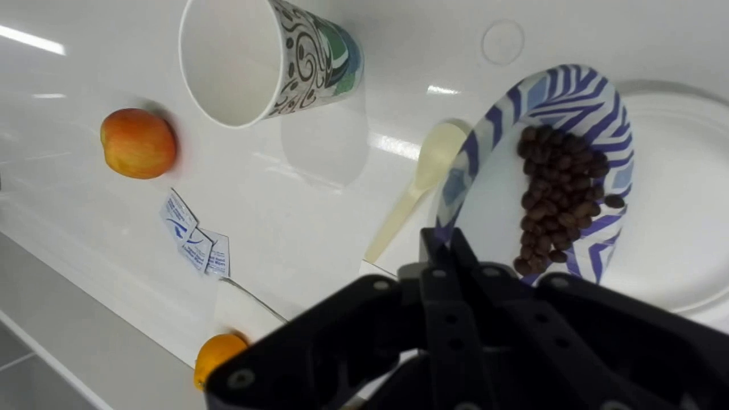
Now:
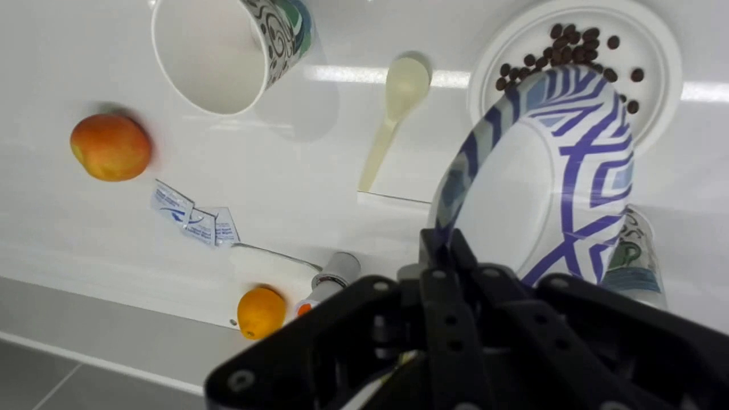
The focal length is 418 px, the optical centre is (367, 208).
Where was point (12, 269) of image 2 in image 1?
[27, 238]
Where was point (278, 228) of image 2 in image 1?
[270, 275]
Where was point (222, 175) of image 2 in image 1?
[233, 202]
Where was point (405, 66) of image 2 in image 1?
[446, 133]
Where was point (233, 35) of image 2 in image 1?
[276, 57]
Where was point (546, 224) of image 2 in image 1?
hidden
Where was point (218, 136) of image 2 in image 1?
[240, 160]
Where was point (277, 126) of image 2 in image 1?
[298, 164]
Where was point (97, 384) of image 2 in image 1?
[36, 384]
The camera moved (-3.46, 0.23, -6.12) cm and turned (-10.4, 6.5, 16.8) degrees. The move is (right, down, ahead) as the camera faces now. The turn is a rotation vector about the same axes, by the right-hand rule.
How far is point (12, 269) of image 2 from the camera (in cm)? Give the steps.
Same point in image 1: (27, 238)
Lens distortion: small
With the camera's turn undone = (27, 238) rotated by (10.4, -6.5, -16.8) degrees = (-37, 275)
Disparity in x = -37 - 12 = -49 px
Pixels from centre = -37 - 367 = -404 px
Depth = (focal length × move right - pixels from centre × move ahead) / disparity = (418 × (-3.46) - (-404) × (-6.12)) / (-49) = (-1446.28 - 2472.48) / (-49) = -3918.76 / (-49) = 80.0 cm
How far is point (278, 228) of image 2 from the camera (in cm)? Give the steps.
Same point in image 1: (270, 275)
Lens distortion: small
With the camera's turn undone = (270, 275) rotated by (10.4, -6.5, -16.8) degrees = (234, 233)
Disparity in x = 234 - 278 = -44 px
Pixels from centre = 234 - 367 = -133 px
Depth = (focal length × move right - pixels from centre × move ahead) / disparity = (418 × (-3.46) - (-133) × (-6.12)) / (-44) = (-1446.28 - 813.96) / (-44) = -2260.24 / (-44) = 51.4 cm
